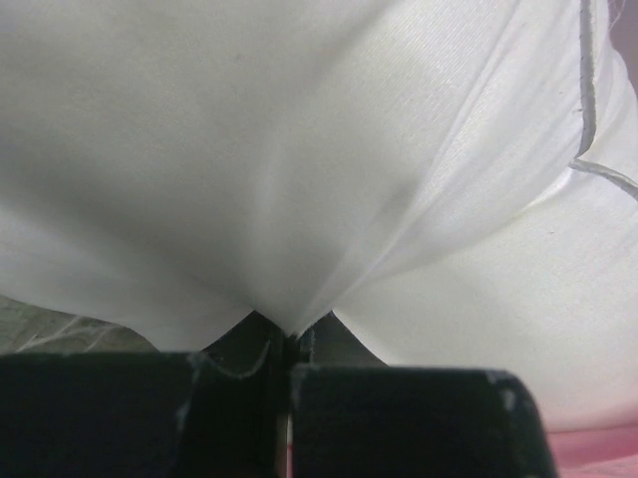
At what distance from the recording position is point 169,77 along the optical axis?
0.12 meters

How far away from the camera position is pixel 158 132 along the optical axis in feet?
0.42

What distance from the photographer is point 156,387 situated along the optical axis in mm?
32

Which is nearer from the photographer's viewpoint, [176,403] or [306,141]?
[176,403]

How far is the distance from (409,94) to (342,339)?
85 millimetres

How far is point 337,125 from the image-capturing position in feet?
0.43

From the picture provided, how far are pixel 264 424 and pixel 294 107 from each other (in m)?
0.10

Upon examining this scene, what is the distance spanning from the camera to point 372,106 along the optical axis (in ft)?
0.42

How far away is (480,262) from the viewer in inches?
6.28

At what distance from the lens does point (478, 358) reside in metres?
0.16

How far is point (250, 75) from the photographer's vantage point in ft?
0.41

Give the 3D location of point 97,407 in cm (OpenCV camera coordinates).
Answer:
(-1.8, 1.4, 3.1)

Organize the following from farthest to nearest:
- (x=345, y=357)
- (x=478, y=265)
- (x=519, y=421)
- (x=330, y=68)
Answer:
(x=478, y=265)
(x=330, y=68)
(x=345, y=357)
(x=519, y=421)

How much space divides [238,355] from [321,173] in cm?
7.3

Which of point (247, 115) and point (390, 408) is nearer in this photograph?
point (390, 408)

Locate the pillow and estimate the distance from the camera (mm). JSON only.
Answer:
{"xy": [300, 150], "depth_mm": 131}

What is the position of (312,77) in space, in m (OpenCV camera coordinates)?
(-0.002, -0.053, 0.126)
